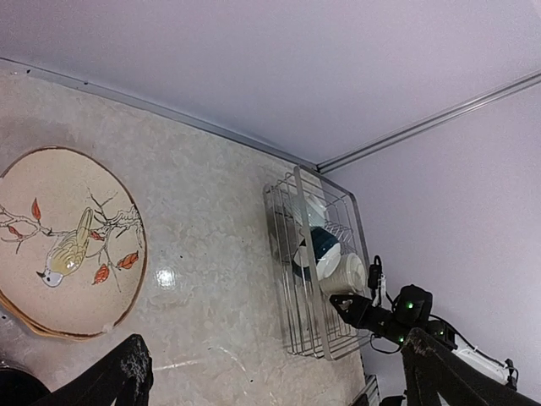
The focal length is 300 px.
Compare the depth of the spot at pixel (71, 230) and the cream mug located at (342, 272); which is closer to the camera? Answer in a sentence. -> Between the spot at pixel (71, 230) and the cream mug located at (342, 272), the one closer to the camera is the spot at pixel (71, 230).
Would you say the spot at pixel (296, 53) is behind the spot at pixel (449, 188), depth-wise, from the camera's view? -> No.
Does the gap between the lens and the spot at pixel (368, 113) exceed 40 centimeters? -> Yes.
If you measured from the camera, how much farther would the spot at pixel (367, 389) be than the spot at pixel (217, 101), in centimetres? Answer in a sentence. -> Along the optical axis, the spot at pixel (367, 389) lies beyond the spot at pixel (217, 101) by 20.4 centimeters.
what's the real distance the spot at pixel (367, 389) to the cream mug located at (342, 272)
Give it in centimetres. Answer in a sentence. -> Taking depth into account, the spot at pixel (367, 389) and the cream mug located at (342, 272) are 49.0 centimeters apart.
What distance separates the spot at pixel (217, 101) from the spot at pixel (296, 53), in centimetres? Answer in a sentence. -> The spot at pixel (217, 101) and the spot at pixel (296, 53) sit about 18.5 centimeters from each other.
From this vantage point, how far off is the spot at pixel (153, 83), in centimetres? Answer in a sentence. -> The camera sees the spot at pixel (153, 83) at a depth of 46.5 centimeters.
